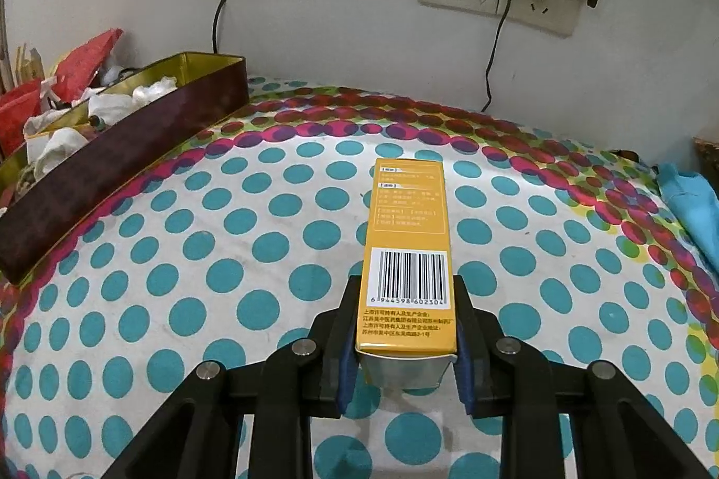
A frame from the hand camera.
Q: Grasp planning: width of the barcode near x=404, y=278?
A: 1.0 in.
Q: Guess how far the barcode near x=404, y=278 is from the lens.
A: 3.9 in.
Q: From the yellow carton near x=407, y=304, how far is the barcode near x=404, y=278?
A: 0.4 in.
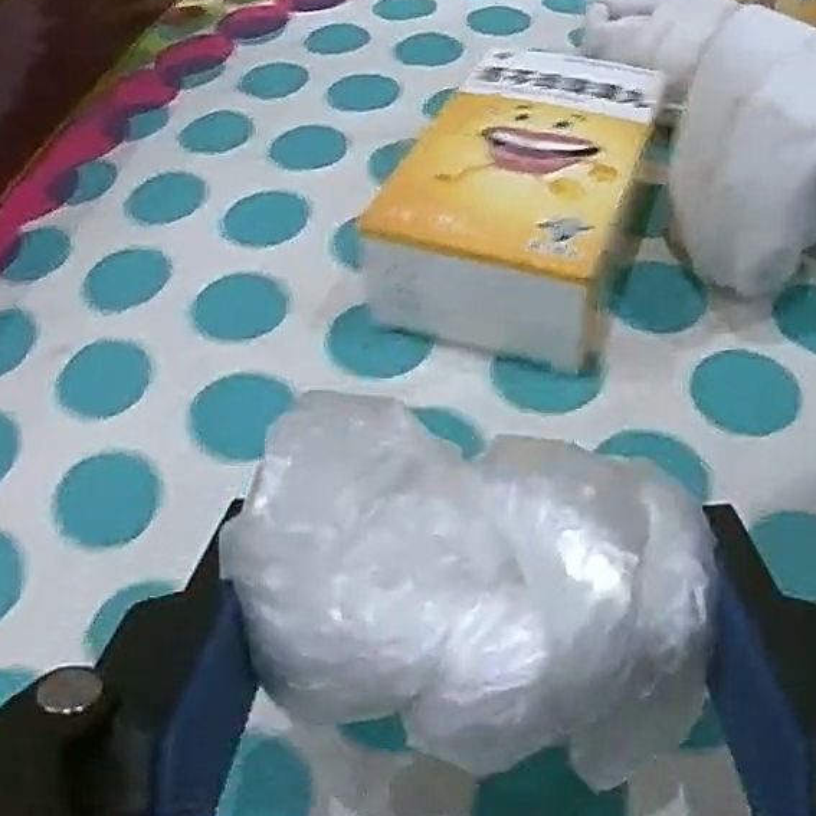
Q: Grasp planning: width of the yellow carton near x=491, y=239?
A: 2.0 in.
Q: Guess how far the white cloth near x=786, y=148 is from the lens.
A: 6.8 in.
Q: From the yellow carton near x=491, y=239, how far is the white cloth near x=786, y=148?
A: 2.5 in.
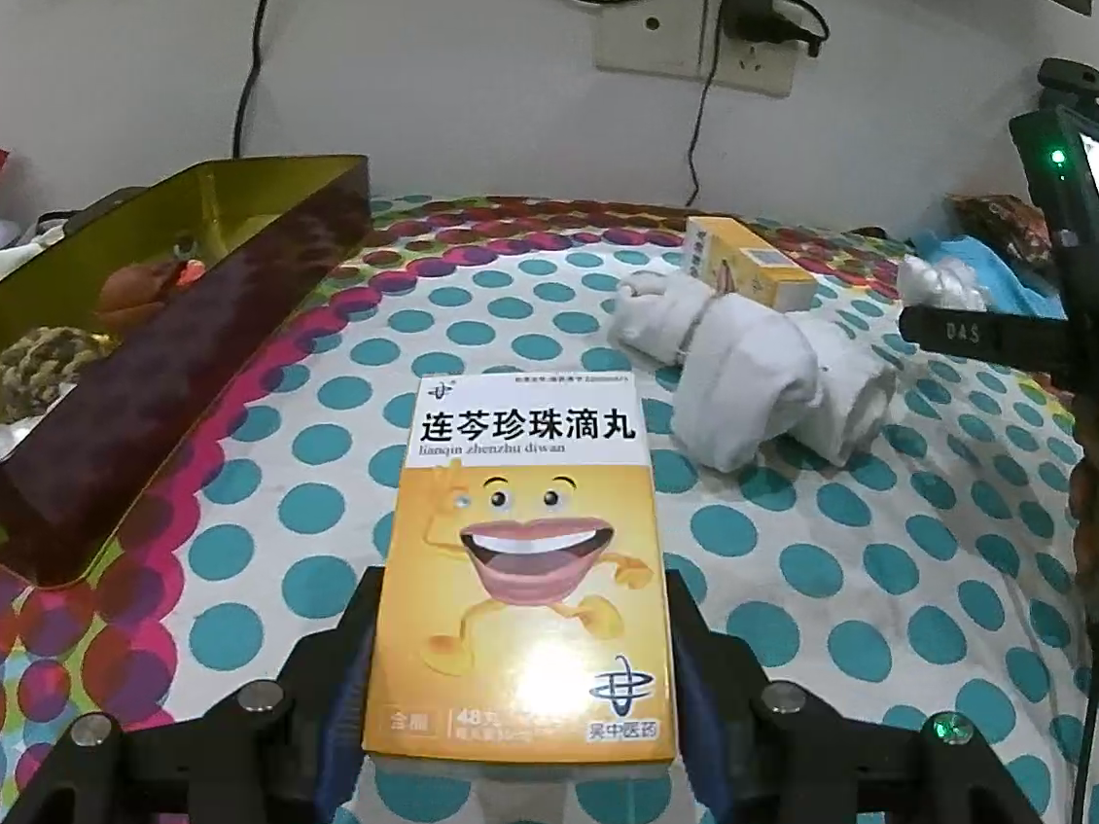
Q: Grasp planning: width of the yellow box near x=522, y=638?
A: 1.9 in.
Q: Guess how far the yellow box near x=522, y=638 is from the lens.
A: 3.6 in.
